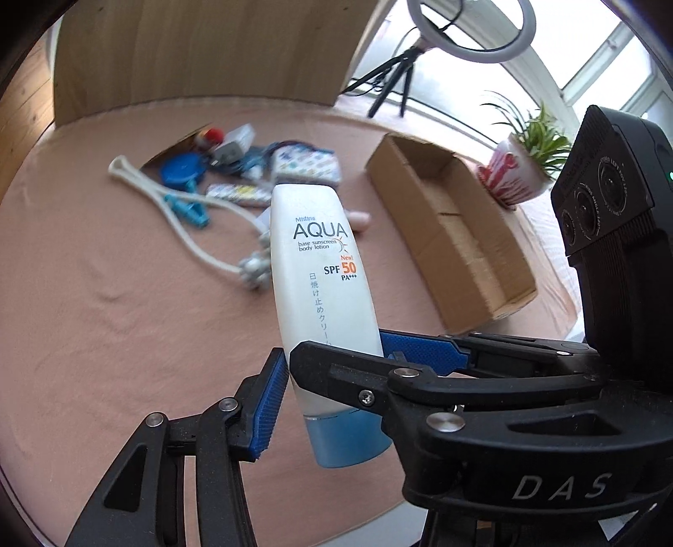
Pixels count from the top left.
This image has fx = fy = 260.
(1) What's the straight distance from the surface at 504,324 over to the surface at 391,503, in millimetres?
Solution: 300 millimetres
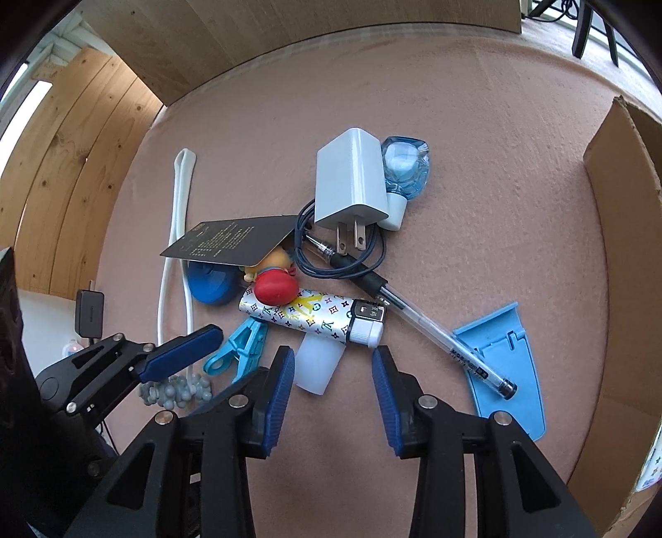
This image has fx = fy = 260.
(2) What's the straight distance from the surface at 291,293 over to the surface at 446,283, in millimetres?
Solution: 78 millimetres
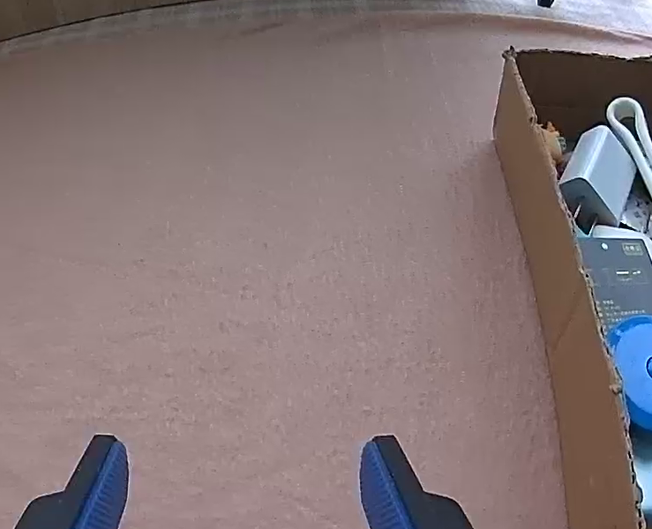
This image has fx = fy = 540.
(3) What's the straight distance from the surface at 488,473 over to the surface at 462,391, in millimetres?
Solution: 38 millimetres
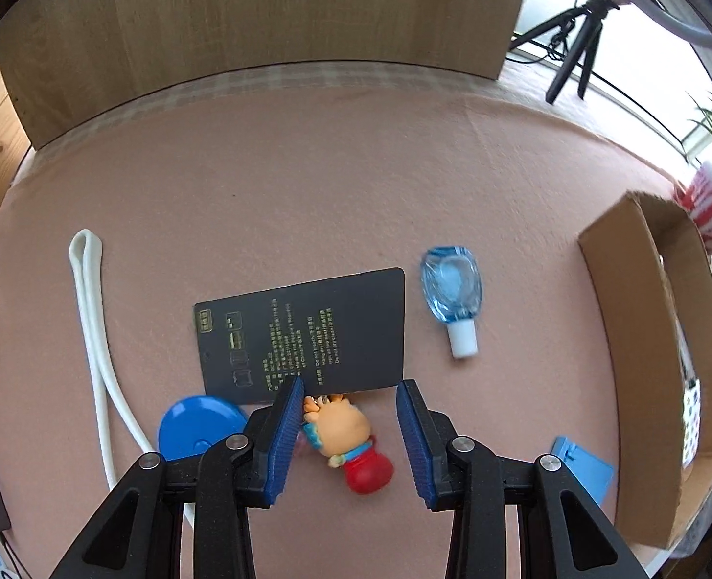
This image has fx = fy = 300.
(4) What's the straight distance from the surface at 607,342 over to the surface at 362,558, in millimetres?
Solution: 223 millimetres
